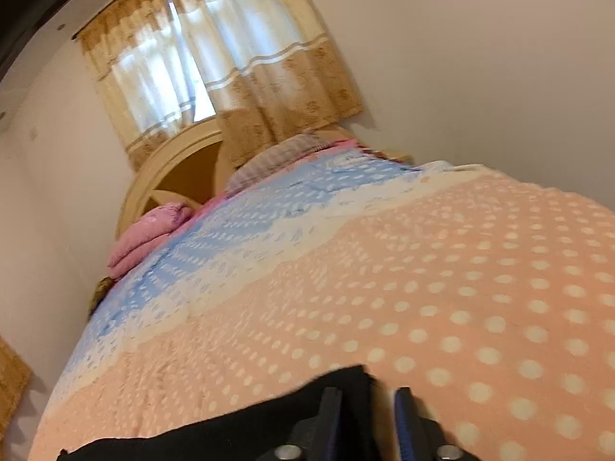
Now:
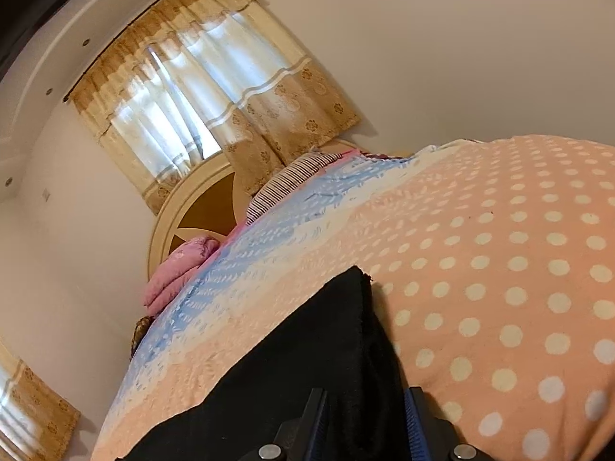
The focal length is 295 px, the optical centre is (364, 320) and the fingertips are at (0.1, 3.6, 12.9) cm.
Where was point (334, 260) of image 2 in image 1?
[317, 296]
